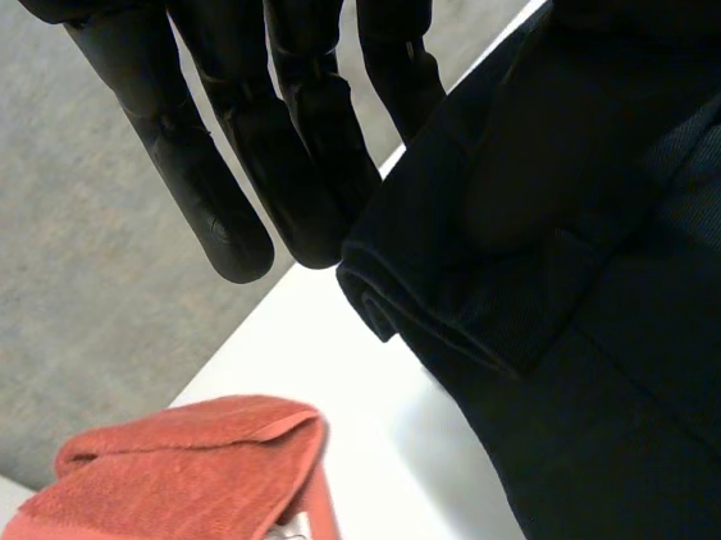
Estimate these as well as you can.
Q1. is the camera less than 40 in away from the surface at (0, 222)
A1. yes

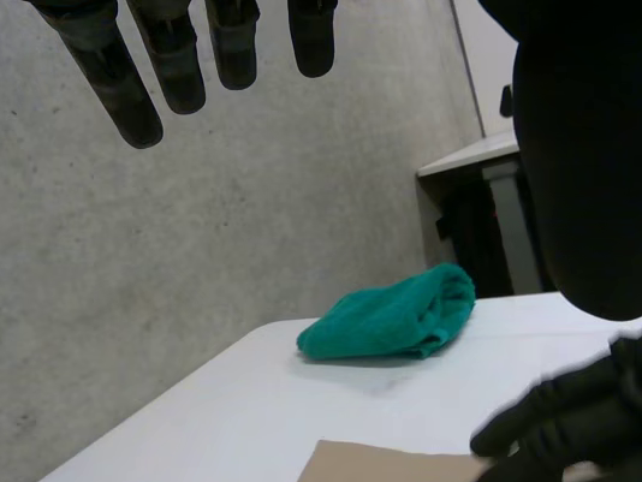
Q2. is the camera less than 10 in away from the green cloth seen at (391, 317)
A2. no

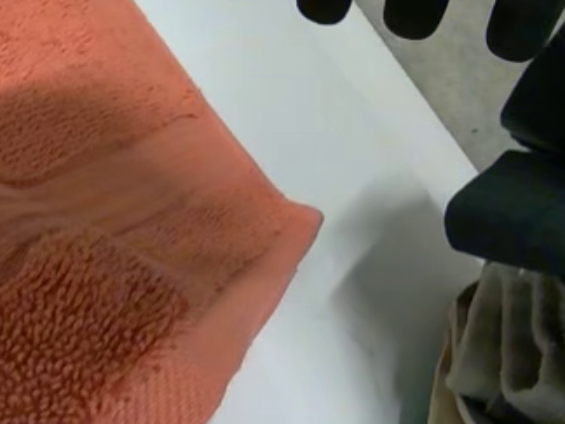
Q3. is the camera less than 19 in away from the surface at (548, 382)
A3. yes

